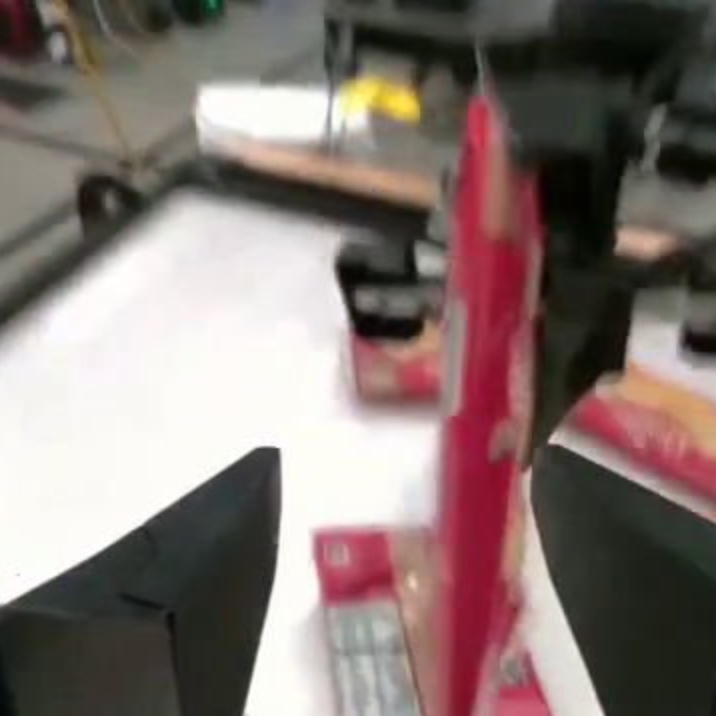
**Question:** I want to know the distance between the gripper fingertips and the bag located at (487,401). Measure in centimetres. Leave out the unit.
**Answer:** 6.8

